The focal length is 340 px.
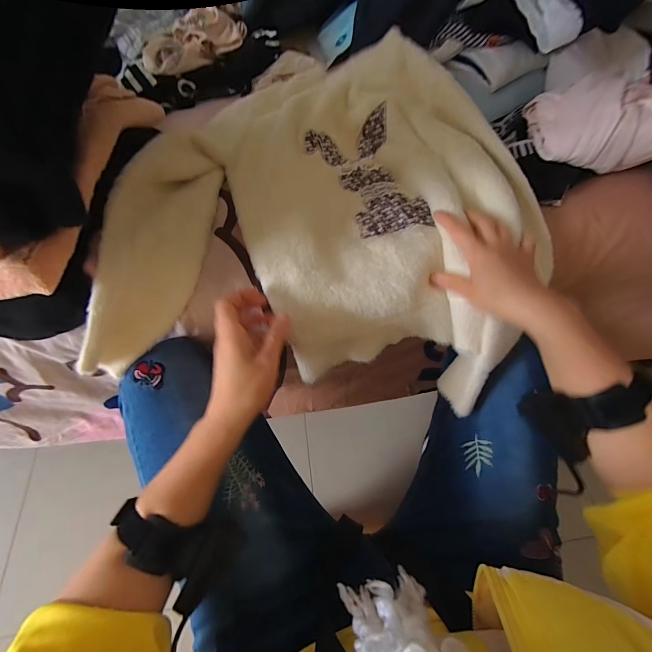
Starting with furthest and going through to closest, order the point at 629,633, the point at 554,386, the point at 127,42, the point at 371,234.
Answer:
1. the point at 127,42
2. the point at 371,234
3. the point at 554,386
4. the point at 629,633

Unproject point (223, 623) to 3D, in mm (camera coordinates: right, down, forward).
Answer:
(-97, 282, 322)

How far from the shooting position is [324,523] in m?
0.421

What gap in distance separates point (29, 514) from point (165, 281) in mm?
675

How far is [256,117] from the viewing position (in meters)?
0.498

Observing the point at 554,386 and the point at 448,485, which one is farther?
the point at 448,485

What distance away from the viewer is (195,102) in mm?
557

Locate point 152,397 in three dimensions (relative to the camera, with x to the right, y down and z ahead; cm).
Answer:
(-18.5, 7.6, 36.3)

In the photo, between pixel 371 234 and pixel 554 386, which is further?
pixel 371 234

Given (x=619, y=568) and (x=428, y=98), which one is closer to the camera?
(x=619, y=568)

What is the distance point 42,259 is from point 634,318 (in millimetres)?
811

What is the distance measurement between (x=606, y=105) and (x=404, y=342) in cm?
39.8

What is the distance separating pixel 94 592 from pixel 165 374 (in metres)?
0.188

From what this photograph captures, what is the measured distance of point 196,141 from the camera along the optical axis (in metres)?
0.444

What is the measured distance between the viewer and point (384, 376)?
61.0 centimetres

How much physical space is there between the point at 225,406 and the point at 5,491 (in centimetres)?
146.9

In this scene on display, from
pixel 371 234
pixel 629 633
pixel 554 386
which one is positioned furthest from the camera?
pixel 371 234

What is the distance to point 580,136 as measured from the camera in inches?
16.76

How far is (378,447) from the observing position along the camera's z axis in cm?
77.0

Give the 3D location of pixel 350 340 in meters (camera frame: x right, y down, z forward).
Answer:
(0.031, 0.018, 0.423)

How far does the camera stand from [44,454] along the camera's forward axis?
72.7 centimetres

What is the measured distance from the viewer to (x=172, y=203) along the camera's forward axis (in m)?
0.401

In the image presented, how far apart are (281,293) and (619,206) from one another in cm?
45.7
